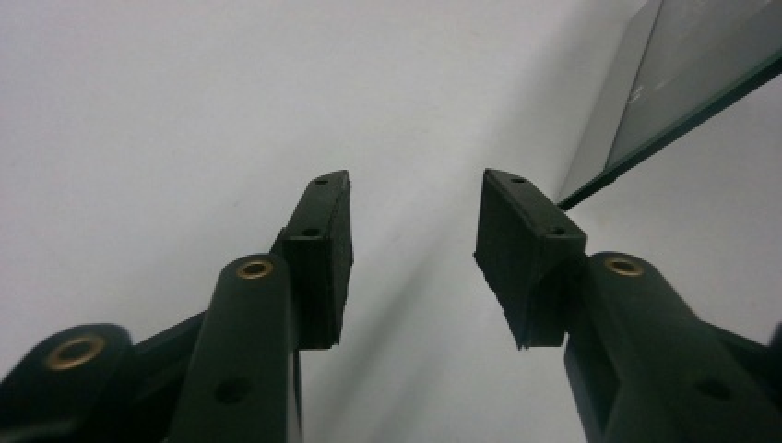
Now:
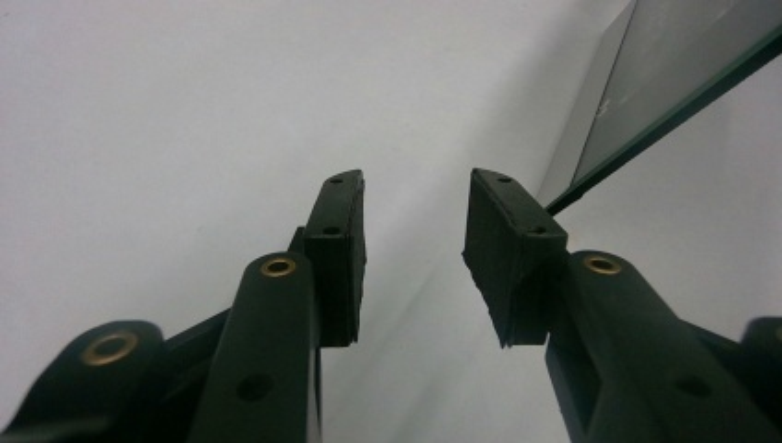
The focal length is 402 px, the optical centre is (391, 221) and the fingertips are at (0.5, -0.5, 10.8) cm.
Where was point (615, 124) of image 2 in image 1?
[648, 111]
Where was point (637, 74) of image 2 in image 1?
[671, 61]
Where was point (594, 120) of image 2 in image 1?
[626, 106]
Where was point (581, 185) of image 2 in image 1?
[614, 170]
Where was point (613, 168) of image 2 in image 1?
[646, 154]
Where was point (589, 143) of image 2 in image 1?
[622, 128]
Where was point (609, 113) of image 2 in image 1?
[642, 99]
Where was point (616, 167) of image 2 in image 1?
[650, 153]
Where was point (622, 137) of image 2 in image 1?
[657, 124]
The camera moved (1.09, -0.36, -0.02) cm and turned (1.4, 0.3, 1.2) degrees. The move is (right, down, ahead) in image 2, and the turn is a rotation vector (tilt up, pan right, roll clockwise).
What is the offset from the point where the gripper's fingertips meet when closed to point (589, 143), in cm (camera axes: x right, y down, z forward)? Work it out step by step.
Same point in image 1: (622, 128)
Lens distortion: small
Without the rotation = (622, 128) rotated by (-1.4, -0.3, -1.2) degrees = (616, 134)
Parallax in x = 616 - 589 = 27 px
Pixels from centre = 616 - 391 = 225 px
Depth = (focal length × move right - pixels from centre × move ahead) / parallax = (402 × 1.09 - 225 × (-0.02)) / 27 = (438.18 - (-4.5)) / 27 = 442.68 / 27 = 16.4 cm
Right of the camera = (x - centre x) × depth / focal length = (589 - 391) × 16.4 / 402 = 8.1 cm
Down from the camera = (y - centre y) × depth / focal length = (143 - 221) × 16.4 / 402 = -3.2 cm
Offset = (right, down, depth) - fingertips = (8.1, -3.2, 16.4) - (0.5, -0.5, 10.8) = (7.6, -2.7, 5.6) cm
Is that point where the fingertips would close? no
